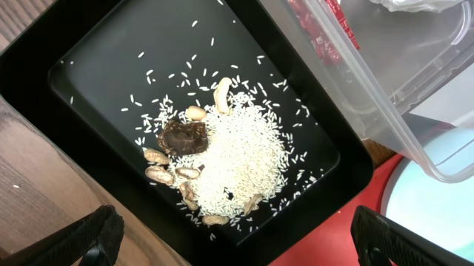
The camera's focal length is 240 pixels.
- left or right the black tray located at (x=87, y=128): Left.
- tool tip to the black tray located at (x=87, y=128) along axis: 12.5 cm.
